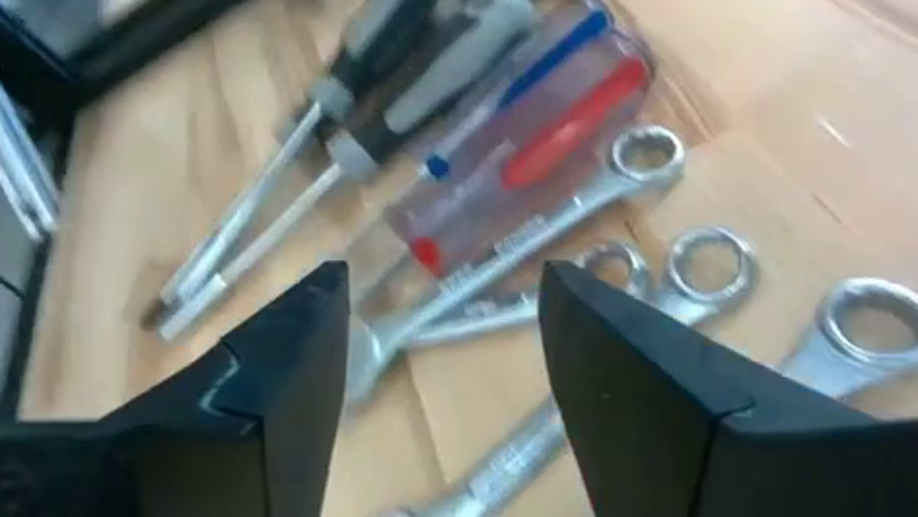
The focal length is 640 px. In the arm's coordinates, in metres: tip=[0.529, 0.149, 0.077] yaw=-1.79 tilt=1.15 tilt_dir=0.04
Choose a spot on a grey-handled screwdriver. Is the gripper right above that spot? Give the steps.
Grey-handled screwdriver: at (493, 20)
Where the gripper would land: (605, 433)
Offset right in the picture ~ -0.004 m
Offset up in the picture ~ 0.149 m
Picture right, in the arm's axes = (cos(yaw), sin(yaw)) = (cos(-1.79), sin(-1.79)) = (-0.217, -0.976)
Picture up, in the arm's axes = (-sin(yaw), cos(yaw)) = (0.976, -0.217)
Move = offset right * picture right + offset up * picture up = -0.004 * (-0.217, -0.976) + 0.149 * (0.976, -0.217) = (0.146, -0.028) m
Target = tip + move = (0.529, 0.149) + (0.146, -0.028) = (0.675, 0.121) m
Length of the move = sqrt(0.146**2 + (-0.028)**2) = 0.149 m
Lined up (within 0.02 m)? 0.149 >= 0.02, so no
